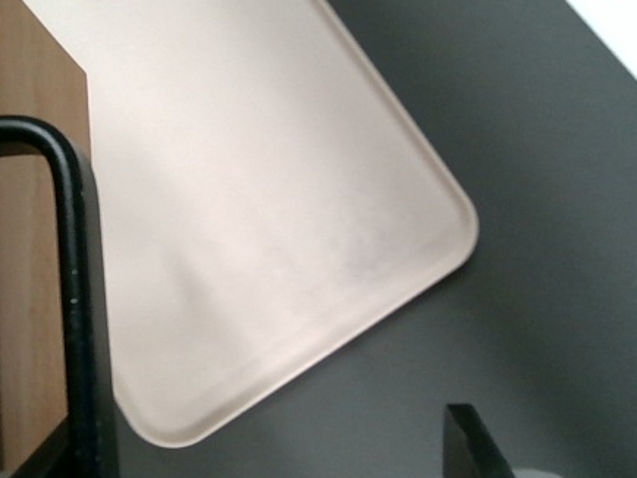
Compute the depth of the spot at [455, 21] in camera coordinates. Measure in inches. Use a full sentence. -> The distance from the camera to the spot at [455, 21] is 16.5 inches.
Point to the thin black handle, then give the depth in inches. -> [65, 310], 4.9 inches
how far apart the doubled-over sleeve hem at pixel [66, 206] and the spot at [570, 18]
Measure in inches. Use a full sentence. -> I'd need a view that shows the doubled-over sleeve hem, and this one doesn't.
